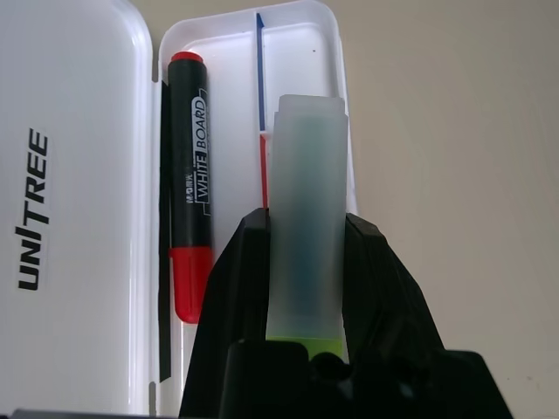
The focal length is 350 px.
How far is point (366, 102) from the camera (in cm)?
15.8
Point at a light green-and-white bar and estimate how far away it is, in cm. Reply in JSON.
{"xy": [306, 156], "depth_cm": 10.9}
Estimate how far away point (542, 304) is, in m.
0.131
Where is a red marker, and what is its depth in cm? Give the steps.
Pixel: (190, 217)
Endpoints: (188, 52), (192, 323)
Size in pixels = √((192 - 188)² + (323 - 52)²) = 271 px
Physical size ≈ 12.4 cm
Depth = focal length · physical size / size in pixels = 350 · 12.4 / 271 = 16.0 cm
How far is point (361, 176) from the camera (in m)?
0.153
